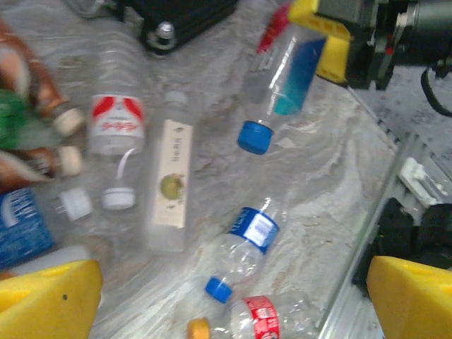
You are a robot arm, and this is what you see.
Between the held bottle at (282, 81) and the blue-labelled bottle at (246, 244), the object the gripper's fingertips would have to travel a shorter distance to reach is the held bottle.
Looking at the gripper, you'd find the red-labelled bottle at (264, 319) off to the right in this shot.
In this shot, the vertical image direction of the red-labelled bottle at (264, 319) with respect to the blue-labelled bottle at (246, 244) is down.
